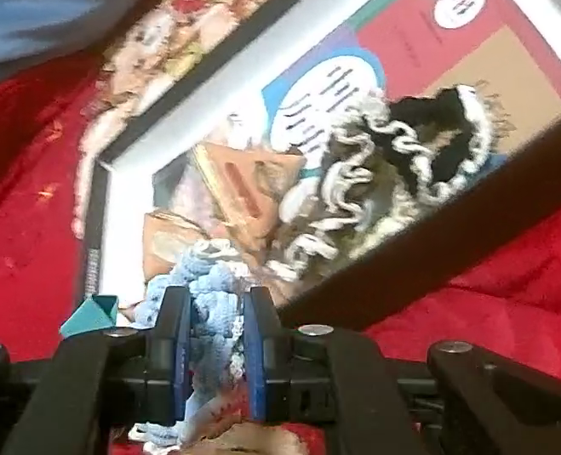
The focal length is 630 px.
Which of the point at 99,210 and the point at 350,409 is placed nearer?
the point at 350,409

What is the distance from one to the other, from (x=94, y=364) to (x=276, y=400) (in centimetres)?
2.9

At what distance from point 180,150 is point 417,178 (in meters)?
0.238

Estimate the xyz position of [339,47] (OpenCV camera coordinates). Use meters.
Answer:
(0.036, -0.106, 0.365)

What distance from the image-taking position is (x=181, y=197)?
0.413 metres

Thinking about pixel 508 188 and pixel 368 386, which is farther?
pixel 508 188

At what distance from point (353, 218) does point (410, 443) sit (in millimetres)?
190

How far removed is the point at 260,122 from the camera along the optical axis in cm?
38.6

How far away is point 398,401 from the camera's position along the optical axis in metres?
0.078

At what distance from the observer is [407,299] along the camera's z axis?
254 millimetres

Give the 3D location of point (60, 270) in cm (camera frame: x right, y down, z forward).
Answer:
(-17.6, 3.8, 49.1)

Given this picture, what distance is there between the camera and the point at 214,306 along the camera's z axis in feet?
0.452

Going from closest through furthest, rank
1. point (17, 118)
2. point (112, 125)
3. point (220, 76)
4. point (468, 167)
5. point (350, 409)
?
point (350, 409), point (468, 167), point (220, 76), point (112, 125), point (17, 118)

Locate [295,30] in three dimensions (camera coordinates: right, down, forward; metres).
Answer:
(0.011, -0.124, 0.389)

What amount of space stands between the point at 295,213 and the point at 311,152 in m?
0.049

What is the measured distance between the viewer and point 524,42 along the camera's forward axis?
0.264 meters

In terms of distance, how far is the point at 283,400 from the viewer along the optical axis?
0.320 ft

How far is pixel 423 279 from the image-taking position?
245mm

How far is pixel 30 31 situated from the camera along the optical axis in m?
0.604

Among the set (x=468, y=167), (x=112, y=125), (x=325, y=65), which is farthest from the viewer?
(x=112, y=125)

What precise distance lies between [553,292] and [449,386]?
14.8 centimetres

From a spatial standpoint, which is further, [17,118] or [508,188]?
[17,118]

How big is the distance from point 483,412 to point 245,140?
0.328 metres
